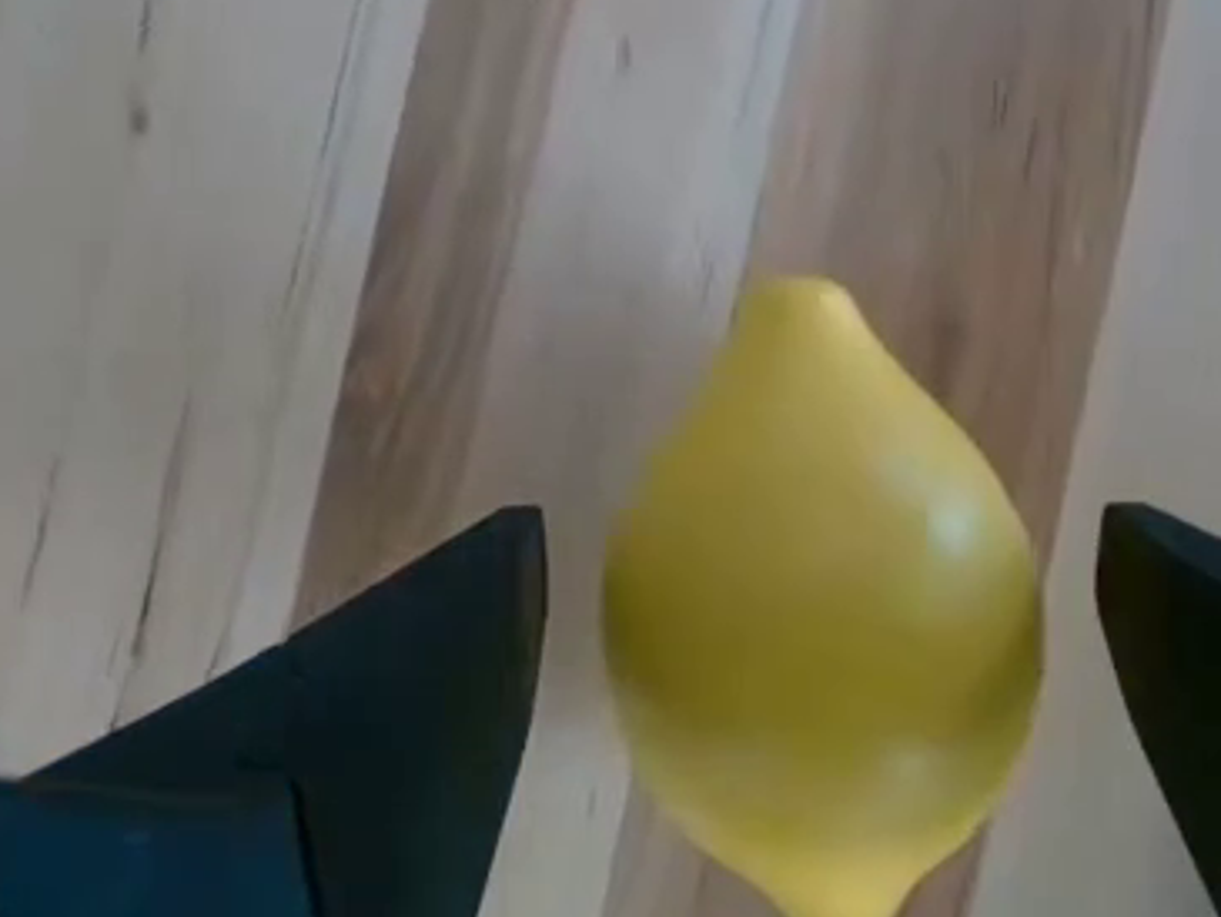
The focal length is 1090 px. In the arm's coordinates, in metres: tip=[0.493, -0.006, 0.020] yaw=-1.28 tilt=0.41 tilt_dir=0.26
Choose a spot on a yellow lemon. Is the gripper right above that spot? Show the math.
Yellow lemon: at (821, 607)
Where the gripper would land: (827, 549)
Gap right in the image ≈ -0.002 m
Gap up in the image ≈ -0.003 m
Image right, in the arm's axes = (cos(yaw), sin(yaw)) = (cos(-1.28), sin(-1.28)) = (0.287, -0.958)
Image up, in the arm's axes = (-sin(yaw), cos(yaw)) = (0.958, 0.287)
Move = gap right · image right + gap up · image up = -0.002 · (0.287, -0.958) + (-0.003) · (0.958, 0.287) = (-0.003, 0.001) m
Target = tip + move = (0.493, -0.006) + (-0.003, 0.001) = (0.490, -0.005) m
Length of the move = √((-0.003)² + 0.001²) = 0.003 m
Lined up (within 0.02 m)? 0.003 < 0.02, so yes
